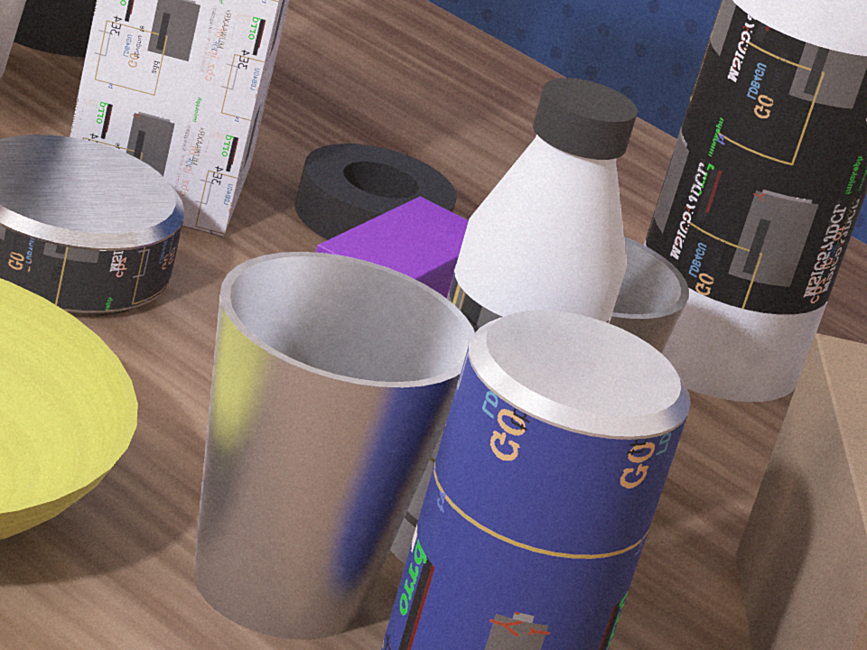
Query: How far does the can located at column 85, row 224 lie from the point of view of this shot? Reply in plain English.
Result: It's roughly 93.2 cm from the lens.
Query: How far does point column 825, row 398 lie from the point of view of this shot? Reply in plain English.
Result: It's roughly 83.7 cm from the lens.
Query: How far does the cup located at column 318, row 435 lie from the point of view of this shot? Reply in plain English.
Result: It's roughly 75.5 cm from the lens.
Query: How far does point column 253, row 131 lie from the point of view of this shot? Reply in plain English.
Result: It's roughly 104.0 cm from the lens.
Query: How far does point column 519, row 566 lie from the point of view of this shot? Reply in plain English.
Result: It's roughly 73.7 cm from the lens.
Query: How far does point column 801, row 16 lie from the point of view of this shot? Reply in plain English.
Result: It's roughly 94.0 cm from the lens.
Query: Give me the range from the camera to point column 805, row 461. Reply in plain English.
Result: The depth is 84.4 cm.
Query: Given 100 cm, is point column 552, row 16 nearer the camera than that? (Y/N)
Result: N
